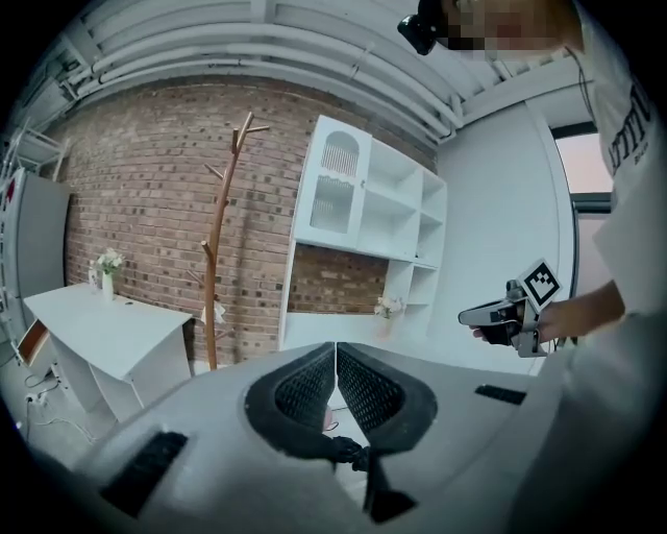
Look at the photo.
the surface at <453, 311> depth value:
43.2in.
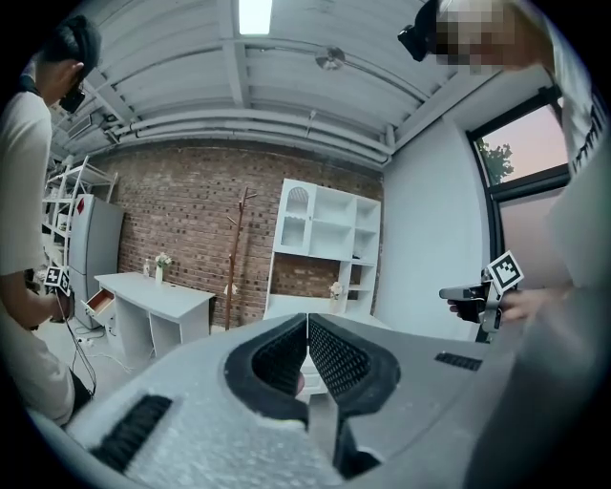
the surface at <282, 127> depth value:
48.7in.
